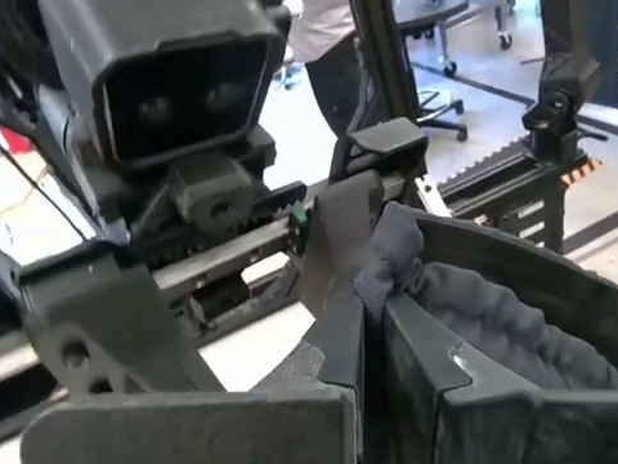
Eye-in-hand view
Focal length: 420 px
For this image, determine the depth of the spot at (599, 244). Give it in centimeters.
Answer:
Close to 158.7 cm.
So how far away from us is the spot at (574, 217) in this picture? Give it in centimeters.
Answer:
About 174.0 cm.
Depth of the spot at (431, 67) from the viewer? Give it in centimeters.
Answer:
Around 360.9 cm.
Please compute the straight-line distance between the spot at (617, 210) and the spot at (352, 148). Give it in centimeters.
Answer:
Around 197.1 cm.
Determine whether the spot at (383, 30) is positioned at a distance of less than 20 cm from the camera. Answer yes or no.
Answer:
No
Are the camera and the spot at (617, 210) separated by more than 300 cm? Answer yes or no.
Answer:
No
